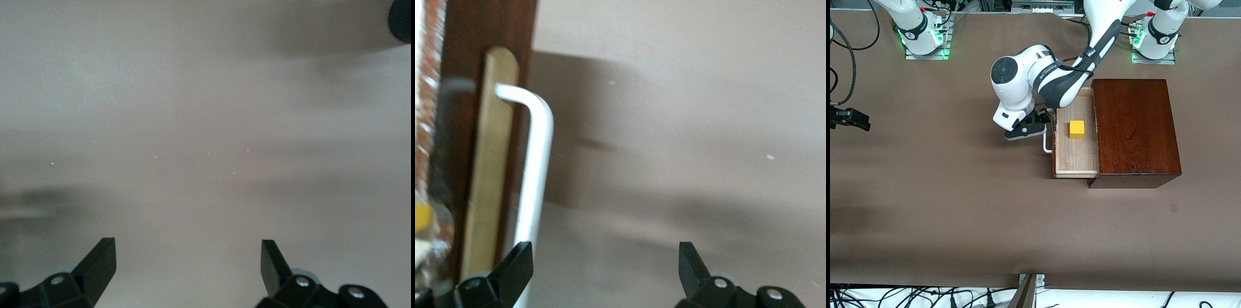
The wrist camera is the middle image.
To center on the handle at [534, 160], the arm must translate left.
